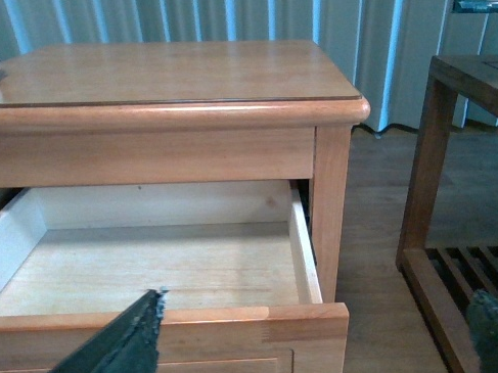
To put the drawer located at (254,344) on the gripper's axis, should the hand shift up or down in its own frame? down
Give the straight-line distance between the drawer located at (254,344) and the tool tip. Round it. 21 centimetres
